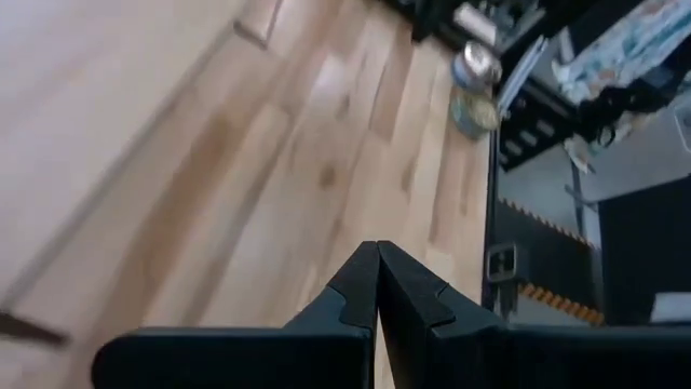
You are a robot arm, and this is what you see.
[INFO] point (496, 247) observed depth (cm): 48.1
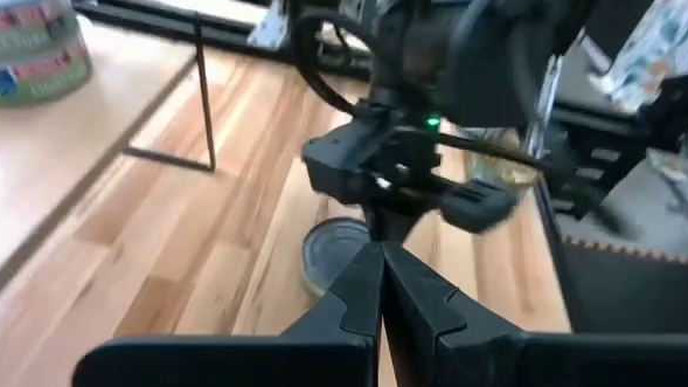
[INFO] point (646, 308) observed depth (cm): 142.5
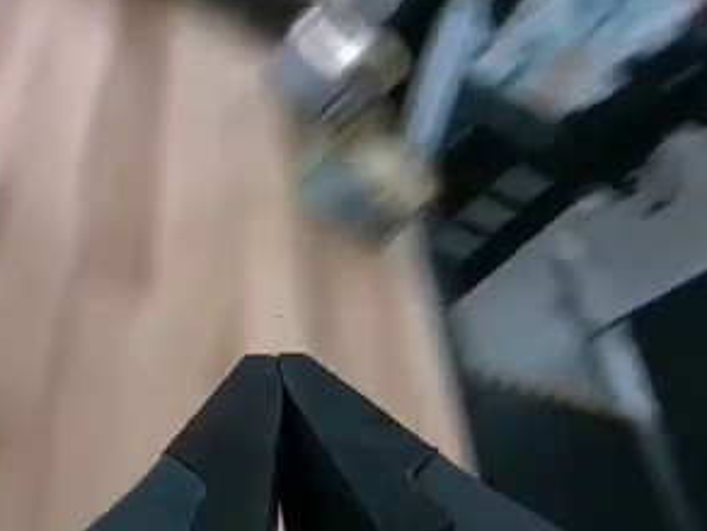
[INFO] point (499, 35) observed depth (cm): 346.6
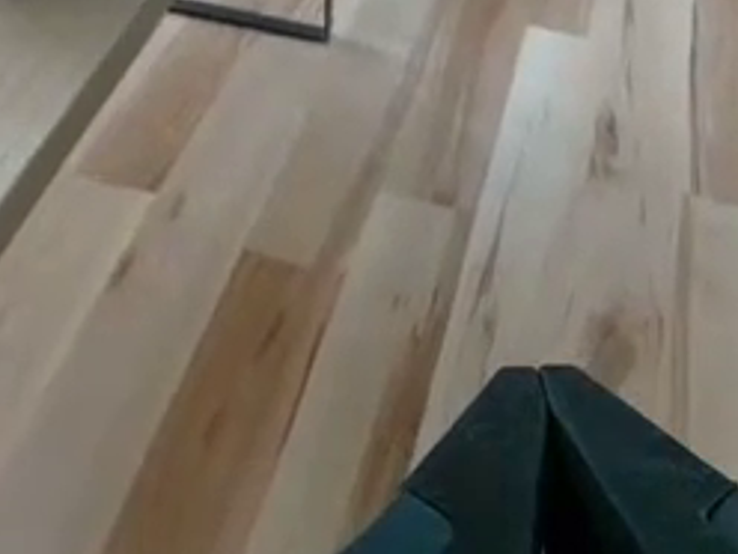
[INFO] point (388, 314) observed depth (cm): 37.9
